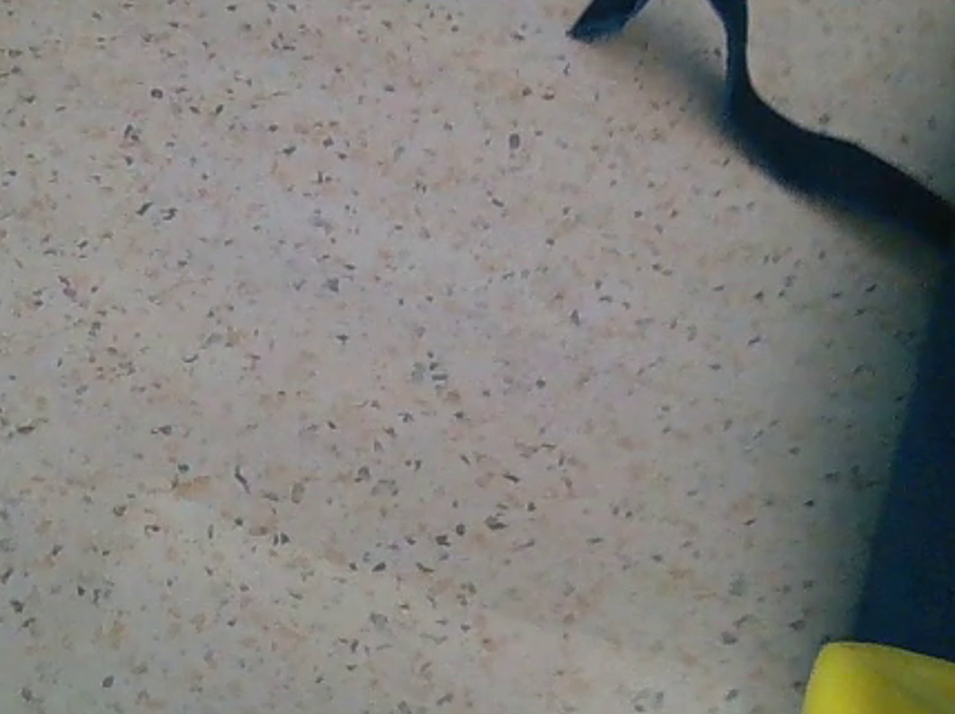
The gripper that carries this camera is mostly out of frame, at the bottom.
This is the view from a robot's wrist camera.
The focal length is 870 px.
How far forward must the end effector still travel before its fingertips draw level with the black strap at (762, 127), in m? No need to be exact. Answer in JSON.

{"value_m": 0.18}

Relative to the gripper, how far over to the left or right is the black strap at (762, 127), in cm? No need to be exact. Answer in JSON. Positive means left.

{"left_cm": -11}

